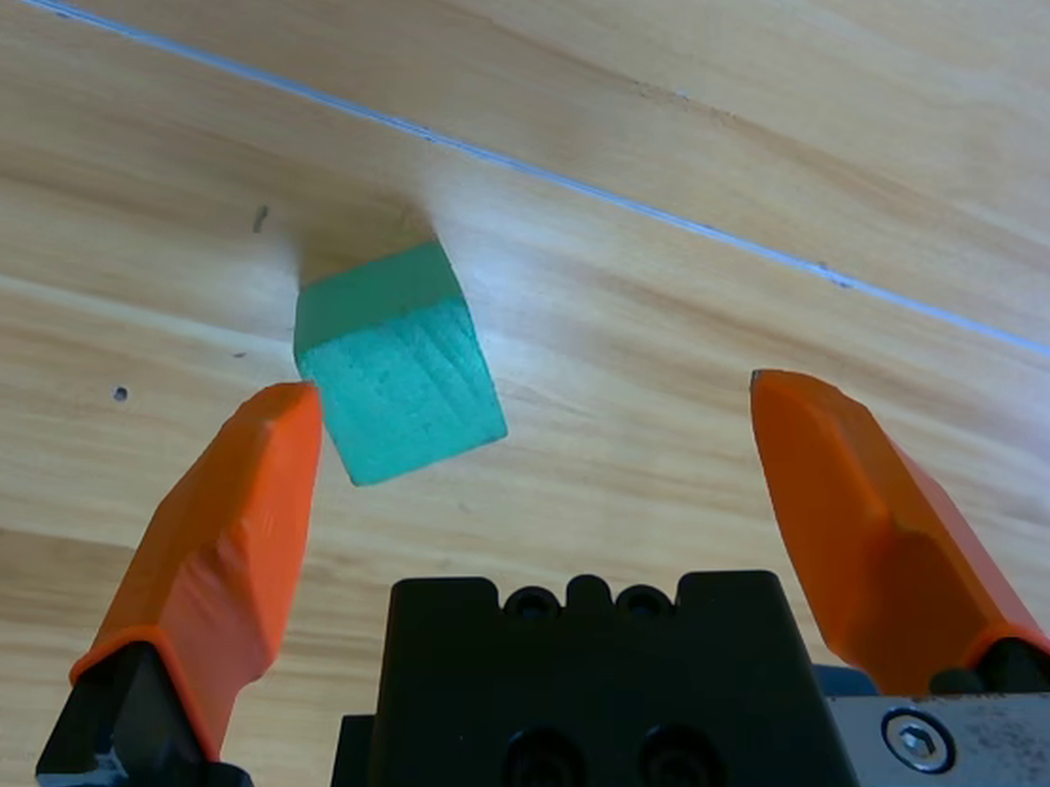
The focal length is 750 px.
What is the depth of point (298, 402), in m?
0.125
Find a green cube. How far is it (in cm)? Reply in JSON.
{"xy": [385, 332], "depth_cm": 16.6}
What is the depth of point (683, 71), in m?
0.193
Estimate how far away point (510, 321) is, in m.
0.216
